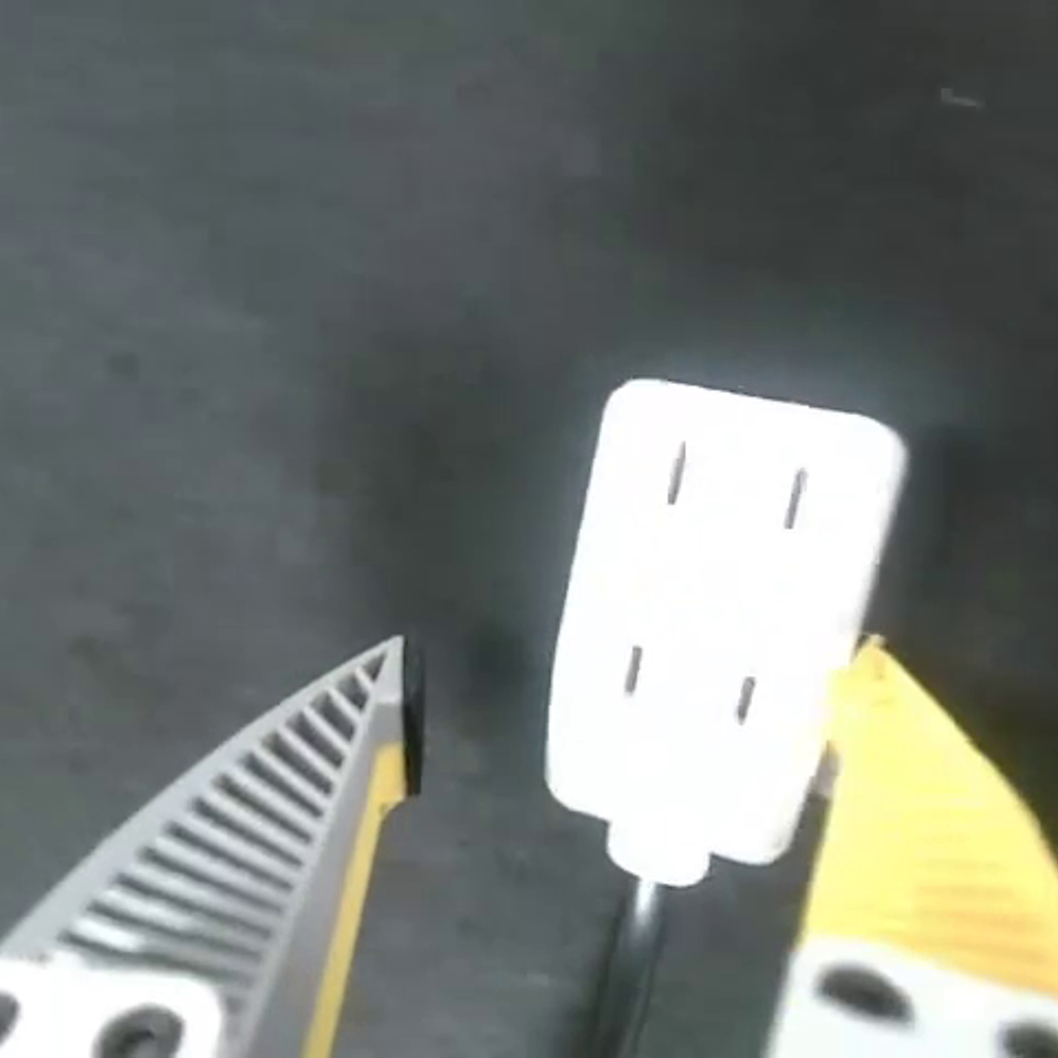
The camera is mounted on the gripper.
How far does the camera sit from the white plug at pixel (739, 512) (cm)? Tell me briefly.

Measured from the camera, the white plug at pixel (739, 512) is 10.4 centimetres away.

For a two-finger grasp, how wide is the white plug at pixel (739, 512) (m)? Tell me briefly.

The white plug at pixel (739, 512) is approximately 0.029 metres in width.

